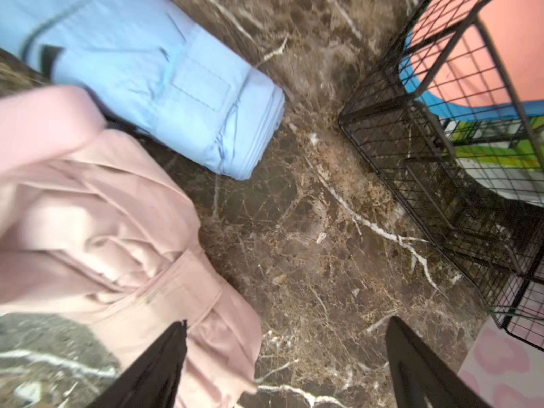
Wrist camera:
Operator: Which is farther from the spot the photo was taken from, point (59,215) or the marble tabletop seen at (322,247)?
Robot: The marble tabletop seen at (322,247)
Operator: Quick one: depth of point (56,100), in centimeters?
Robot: Approximately 9.4 cm
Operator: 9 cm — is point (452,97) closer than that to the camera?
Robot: No
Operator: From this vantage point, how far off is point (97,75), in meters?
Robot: Approximately 0.102 m
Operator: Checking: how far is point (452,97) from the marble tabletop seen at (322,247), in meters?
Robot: Approximately 0.154 m
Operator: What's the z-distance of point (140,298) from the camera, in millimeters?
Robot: Approximately 103 mm
